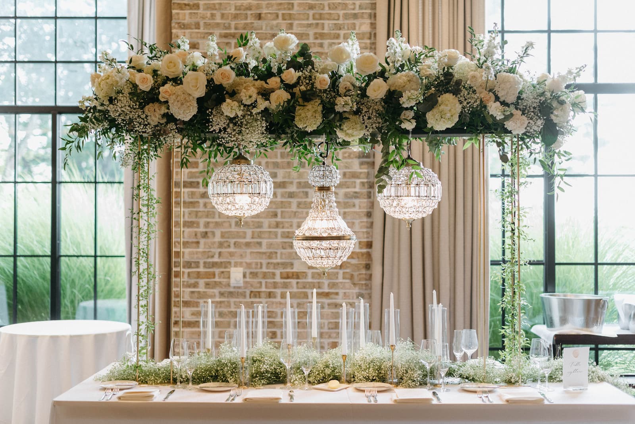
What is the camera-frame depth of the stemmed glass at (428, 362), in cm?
211.1
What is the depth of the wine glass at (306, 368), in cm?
210.0
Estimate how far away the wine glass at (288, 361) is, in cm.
211.5
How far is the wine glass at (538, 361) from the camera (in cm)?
214.3
